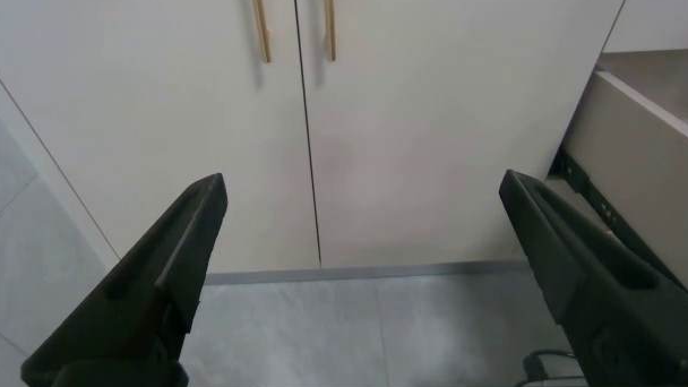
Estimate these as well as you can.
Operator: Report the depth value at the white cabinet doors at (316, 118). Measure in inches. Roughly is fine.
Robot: approx. 21 in
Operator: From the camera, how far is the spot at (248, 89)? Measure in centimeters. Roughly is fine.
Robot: approx. 48 cm
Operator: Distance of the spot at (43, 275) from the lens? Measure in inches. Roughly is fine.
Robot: approx. 21 in
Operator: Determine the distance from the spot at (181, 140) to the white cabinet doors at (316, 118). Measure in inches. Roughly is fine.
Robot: approx. 8 in
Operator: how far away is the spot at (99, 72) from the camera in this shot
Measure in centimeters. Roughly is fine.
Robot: approx. 45 cm
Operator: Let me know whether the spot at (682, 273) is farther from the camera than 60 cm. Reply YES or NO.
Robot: NO
